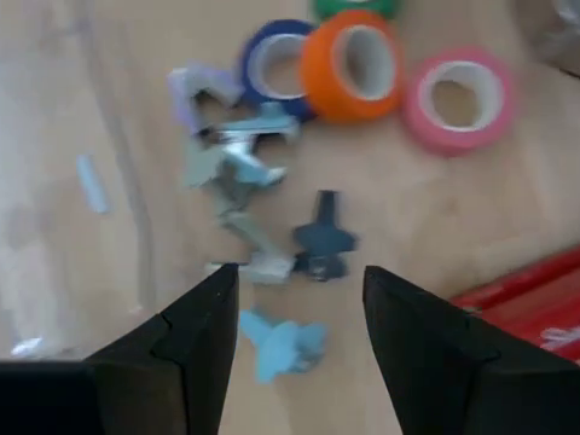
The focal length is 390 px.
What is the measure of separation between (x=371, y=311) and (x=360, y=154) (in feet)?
0.563

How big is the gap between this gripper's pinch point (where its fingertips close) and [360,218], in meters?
0.152

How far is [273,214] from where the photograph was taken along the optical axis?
25.9 cm

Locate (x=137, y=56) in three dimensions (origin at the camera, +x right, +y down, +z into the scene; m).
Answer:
(-0.110, -0.116, 0.273)

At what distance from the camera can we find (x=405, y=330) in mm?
82

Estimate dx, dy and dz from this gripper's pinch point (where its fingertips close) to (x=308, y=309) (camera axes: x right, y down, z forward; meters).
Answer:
(0.008, 0.041, 0.144)

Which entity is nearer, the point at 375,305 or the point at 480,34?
the point at 375,305

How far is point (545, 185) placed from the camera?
9.82 inches

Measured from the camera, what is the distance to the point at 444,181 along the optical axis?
0.832 feet

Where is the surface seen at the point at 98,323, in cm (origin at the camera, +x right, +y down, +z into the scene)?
(-13.2, 7.3, 26.1)

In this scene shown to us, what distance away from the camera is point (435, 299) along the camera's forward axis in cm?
8.5

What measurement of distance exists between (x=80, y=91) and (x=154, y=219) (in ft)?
0.362

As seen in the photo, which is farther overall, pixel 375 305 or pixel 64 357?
pixel 64 357

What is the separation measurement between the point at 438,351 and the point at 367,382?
0.196 m

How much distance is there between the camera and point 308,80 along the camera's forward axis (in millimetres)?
225

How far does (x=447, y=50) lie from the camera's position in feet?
0.849

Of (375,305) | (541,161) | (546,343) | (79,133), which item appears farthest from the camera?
(79,133)

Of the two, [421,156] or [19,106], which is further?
[19,106]

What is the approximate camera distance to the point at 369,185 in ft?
0.841

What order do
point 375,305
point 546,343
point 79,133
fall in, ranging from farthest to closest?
1. point 79,133
2. point 546,343
3. point 375,305

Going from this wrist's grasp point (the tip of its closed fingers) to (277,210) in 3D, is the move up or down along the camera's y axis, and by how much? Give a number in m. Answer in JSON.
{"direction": "up", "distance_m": 0.023}

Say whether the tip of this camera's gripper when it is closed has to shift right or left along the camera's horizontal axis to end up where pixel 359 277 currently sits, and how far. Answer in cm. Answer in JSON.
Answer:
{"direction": "right", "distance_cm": 4.0}

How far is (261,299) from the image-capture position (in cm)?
25.6

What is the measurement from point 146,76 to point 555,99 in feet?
0.885

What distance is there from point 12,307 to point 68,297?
4.4 centimetres

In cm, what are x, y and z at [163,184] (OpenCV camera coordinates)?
(-8.7, -2.3, 26.5)

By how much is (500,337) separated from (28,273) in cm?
29.9
